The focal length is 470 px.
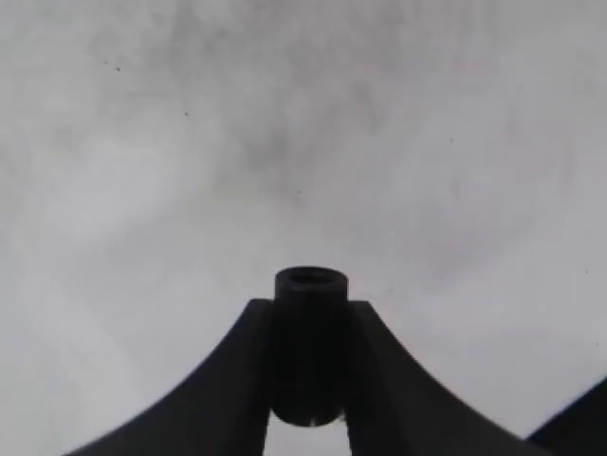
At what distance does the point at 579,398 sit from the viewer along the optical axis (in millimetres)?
224

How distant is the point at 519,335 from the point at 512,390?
0.027 metres

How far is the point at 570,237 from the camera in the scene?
0.212 metres

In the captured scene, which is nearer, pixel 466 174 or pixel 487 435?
pixel 487 435

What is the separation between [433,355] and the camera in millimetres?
215

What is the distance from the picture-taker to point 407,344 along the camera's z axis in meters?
0.213

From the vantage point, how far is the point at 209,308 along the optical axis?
0.665 ft

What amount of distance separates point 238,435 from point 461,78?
176 millimetres

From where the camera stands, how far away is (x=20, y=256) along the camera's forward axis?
193 mm

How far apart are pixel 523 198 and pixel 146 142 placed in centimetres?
16.3

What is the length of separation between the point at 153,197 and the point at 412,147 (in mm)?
111

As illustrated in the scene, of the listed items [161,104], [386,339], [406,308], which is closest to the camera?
[386,339]

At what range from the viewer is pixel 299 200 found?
0.654 ft

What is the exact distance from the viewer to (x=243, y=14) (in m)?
0.187

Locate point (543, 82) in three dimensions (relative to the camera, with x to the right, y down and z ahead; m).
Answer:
(0.102, -0.053, 0.202)

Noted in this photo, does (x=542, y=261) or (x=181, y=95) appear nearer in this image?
(x=181, y=95)

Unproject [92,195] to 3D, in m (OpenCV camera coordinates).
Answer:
(-0.086, -0.005, 0.192)

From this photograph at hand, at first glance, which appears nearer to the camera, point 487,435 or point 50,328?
point 487,435

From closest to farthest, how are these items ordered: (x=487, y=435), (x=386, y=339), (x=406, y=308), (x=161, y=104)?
(x=487, y=435)
(x=386, y=339)
(x=161, y=104)
(x=406, y=308)

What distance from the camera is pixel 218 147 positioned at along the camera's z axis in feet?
0.634

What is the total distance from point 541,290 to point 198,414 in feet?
0.628

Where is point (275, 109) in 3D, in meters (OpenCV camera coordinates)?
(-0.012, -0.040, 0.193)

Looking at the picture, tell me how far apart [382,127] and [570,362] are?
0.142 metres
